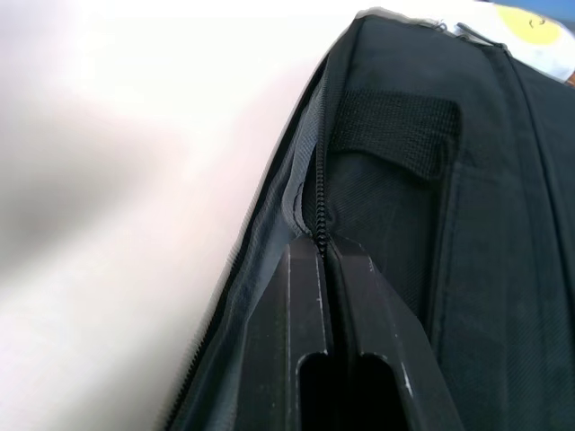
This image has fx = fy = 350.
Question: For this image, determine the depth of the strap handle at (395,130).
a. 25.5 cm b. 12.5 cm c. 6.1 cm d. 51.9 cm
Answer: b

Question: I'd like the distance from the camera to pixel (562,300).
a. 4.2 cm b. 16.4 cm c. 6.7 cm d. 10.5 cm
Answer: d

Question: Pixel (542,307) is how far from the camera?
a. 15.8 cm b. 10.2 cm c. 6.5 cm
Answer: b

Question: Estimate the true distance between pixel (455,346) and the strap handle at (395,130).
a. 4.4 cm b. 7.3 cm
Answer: b

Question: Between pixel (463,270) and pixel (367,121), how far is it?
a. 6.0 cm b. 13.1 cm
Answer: a

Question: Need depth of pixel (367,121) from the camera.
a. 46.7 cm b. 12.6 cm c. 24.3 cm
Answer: b

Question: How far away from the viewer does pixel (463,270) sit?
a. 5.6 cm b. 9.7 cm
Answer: b

